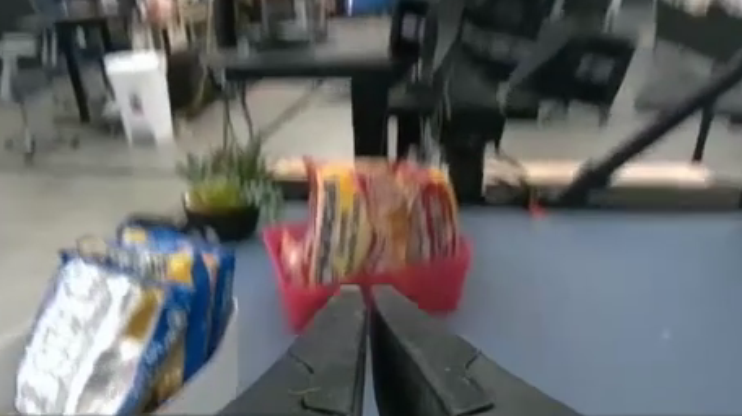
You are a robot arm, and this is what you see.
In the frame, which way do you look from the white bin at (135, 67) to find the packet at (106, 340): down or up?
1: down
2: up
1: down
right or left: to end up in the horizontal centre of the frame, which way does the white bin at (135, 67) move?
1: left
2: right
2: right
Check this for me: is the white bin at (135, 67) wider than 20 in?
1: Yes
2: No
2: No
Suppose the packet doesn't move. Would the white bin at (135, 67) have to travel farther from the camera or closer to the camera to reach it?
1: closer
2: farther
1: closer
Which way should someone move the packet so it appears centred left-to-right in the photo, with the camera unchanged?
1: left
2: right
2: right
